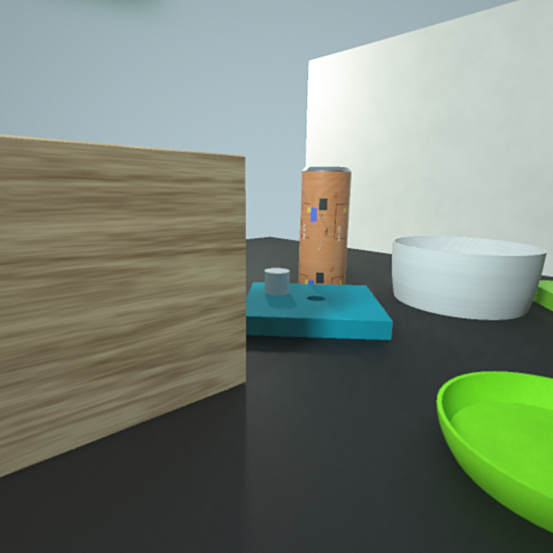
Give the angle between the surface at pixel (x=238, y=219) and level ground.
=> 90°
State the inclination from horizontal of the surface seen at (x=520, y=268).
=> 88°
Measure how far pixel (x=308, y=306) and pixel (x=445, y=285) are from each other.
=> 0.129 m
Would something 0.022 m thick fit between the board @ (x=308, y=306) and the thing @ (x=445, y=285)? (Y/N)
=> Y
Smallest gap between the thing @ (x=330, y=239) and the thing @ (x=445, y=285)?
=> 0.048 m
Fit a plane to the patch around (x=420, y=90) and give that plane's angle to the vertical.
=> 0°
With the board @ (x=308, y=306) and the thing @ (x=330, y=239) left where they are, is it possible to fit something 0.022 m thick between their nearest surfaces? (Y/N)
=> N
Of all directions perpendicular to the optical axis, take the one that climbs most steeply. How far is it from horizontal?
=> 77°
